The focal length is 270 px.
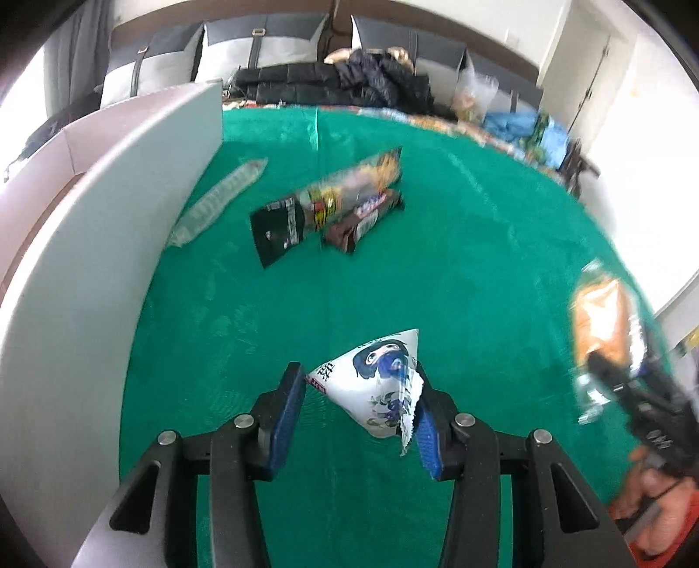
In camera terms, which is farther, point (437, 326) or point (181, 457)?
point (437, 326)

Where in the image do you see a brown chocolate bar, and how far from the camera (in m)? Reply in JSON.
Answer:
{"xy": [362, 219], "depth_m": 0.216}

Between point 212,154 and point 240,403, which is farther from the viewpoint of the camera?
point 212,154

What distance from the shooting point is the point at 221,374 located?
0.460ft

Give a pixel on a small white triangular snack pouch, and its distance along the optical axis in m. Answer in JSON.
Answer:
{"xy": [380, 385], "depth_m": 0.097}

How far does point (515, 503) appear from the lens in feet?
0.173

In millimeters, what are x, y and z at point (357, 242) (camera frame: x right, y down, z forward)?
(3, -48, 221)

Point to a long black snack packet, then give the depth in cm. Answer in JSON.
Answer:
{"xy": [325, 208], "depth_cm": 20.2}

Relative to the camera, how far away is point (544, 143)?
39.60 inches

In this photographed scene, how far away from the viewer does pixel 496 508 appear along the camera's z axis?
4.0 cm

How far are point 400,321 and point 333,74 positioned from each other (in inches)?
39.01

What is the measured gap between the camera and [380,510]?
11.1 centimetres

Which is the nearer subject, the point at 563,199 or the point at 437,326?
the point at 437,326

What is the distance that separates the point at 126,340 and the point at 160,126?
15.2cm

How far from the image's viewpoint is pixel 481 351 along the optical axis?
182 millimetres

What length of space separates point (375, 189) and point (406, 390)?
20.2 centimetres

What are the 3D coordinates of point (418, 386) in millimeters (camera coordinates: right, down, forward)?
(23, 31, 90)

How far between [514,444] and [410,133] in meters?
0.525

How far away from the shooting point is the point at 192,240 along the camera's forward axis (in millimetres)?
192

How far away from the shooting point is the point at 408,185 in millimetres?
300

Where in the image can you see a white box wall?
(87,262)

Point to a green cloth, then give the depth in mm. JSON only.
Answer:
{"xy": [458, 271], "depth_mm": 227}
